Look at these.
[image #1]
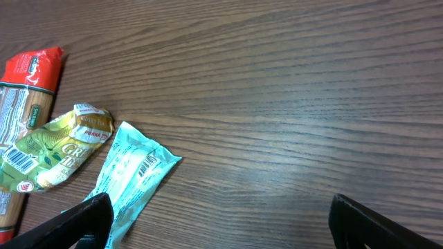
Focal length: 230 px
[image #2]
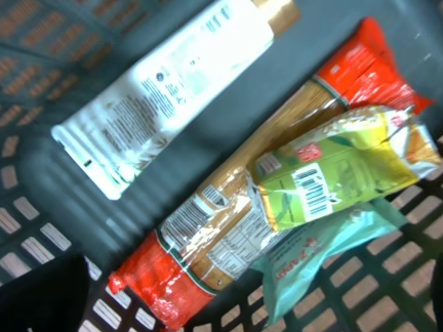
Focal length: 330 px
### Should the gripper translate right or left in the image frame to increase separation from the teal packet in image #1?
right

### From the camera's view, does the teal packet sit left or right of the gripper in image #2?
right

